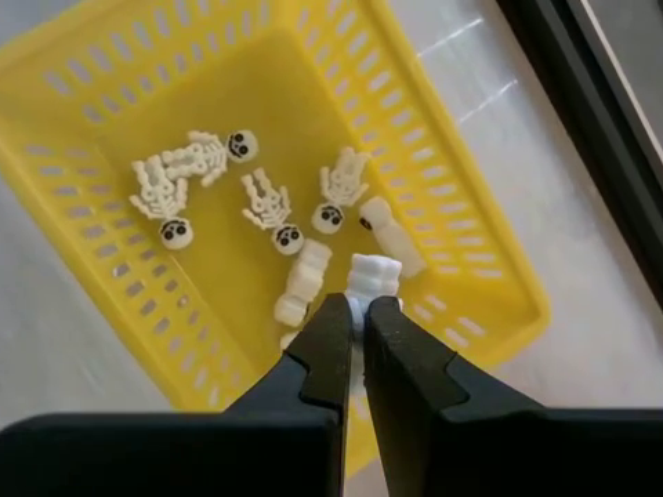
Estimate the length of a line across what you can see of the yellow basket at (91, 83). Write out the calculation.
True size ≈ 11.5 cm
Edge pixels: (88, 292), (441, 101)
Size in the image = √((441 - 88)² + (292 - 101)²) = 401 px
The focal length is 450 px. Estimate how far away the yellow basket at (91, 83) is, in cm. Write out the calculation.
Depth = focal length × true size / size in the image = 450 × 11.5 / 401 = 12.9 cm
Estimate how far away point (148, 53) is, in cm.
14.2
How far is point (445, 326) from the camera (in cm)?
16.9
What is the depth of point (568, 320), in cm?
21.8
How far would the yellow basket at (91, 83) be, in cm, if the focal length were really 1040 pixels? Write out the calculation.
Depth = focal length × true size / size in the image = 1040 × 11.5 / 401 = 29.8 cm
